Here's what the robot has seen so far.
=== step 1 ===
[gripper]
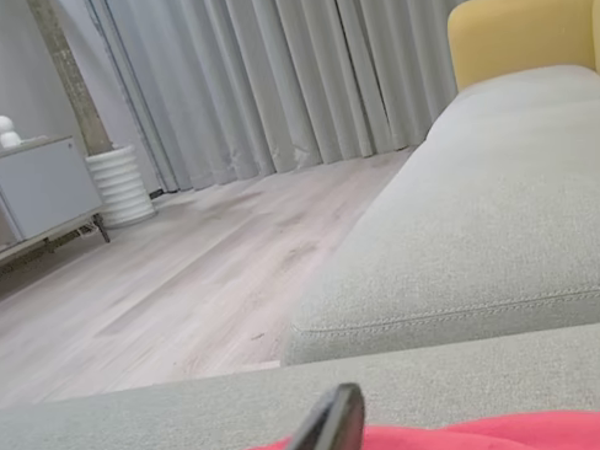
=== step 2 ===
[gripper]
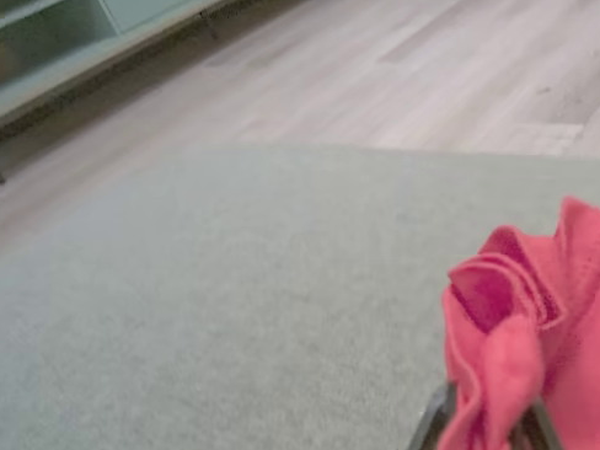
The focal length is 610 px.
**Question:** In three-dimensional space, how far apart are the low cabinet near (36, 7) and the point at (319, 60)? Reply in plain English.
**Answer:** The distance is about 86.8 cm.

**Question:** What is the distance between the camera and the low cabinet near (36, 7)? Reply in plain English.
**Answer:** About 220.3 cm from the camera.

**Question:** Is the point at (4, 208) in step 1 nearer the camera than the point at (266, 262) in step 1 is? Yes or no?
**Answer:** No.

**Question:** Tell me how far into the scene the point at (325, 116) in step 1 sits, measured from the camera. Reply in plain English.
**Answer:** Depth: 383.7 cm.

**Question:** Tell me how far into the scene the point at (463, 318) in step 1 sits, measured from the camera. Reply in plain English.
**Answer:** 53.9 cm.

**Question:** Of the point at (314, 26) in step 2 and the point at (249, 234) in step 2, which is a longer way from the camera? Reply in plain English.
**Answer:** I'd go with the point at (314, 26) in step 2.

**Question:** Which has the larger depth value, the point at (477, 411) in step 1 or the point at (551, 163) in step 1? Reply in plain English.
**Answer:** The point at (551, 163) in step 1, by depth.

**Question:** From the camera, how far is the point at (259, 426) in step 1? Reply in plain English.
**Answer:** It's roughly 35.5 cm from the lens.

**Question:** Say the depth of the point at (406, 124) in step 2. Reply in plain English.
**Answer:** Close to 136.3 cm.

